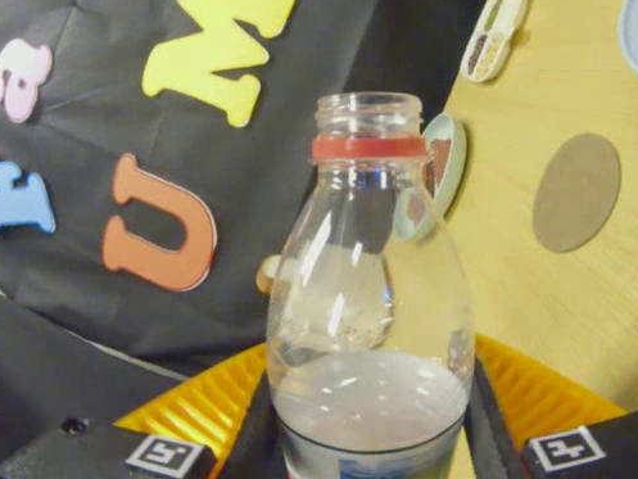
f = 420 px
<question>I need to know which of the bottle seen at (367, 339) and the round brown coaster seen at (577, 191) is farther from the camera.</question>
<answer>the round brown coaster</answer>
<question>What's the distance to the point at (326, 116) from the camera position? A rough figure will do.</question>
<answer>around 4 in</answer>
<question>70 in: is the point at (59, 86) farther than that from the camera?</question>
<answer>no</answer>
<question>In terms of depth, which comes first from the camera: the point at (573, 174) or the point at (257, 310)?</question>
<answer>the point at (573, 174)</answer>
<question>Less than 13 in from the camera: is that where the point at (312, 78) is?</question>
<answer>no</answer>
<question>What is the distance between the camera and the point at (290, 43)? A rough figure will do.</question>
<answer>around 28 in</answer>
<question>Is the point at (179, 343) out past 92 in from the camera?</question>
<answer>no</answer>
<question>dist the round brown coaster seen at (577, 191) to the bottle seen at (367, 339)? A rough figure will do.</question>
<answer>around 10 in</answer>
